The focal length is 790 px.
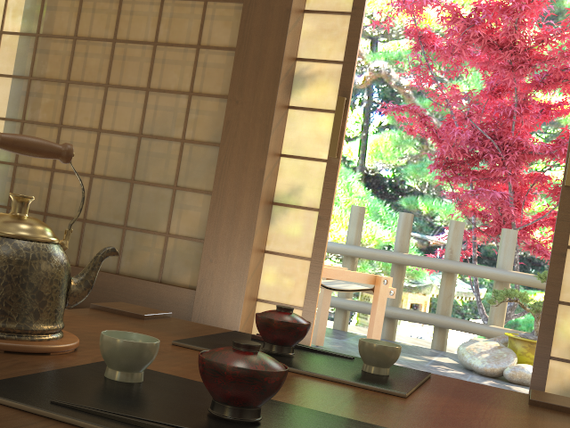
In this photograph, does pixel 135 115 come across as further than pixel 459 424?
Yes

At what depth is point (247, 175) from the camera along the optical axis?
389cm

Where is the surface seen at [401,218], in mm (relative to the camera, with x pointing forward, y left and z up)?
(6449, -933, -33)

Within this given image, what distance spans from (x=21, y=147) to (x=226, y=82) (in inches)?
119

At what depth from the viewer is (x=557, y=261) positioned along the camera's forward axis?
3619mm

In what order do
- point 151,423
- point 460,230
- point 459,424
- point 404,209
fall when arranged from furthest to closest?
point 404,209
point 460,230
point 459,424
point 151,423

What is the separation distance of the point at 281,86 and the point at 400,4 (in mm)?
2587

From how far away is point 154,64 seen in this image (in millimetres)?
4200

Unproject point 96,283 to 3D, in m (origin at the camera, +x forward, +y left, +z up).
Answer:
(4.15, 1.00, -0.37)

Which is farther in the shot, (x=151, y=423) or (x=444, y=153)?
(x=444, y=153)

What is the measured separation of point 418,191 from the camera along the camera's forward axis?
32.5 ft

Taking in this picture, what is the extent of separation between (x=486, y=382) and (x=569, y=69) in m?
2.83

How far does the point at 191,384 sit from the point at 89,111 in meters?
3.53

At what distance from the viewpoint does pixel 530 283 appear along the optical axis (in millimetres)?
6018

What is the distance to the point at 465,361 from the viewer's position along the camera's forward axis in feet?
17.4

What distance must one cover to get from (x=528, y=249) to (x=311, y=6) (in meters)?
3.68

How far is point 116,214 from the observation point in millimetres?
4200

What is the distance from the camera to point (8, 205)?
4.41 meters

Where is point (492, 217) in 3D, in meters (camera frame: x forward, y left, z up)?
(6.62, -1.70, -0.03)

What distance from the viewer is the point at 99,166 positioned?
426 cm

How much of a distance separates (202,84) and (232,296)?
1.12 m

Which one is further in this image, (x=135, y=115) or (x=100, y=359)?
(x=135, y=115)

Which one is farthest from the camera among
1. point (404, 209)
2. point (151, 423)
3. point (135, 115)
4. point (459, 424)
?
point (404, 209)
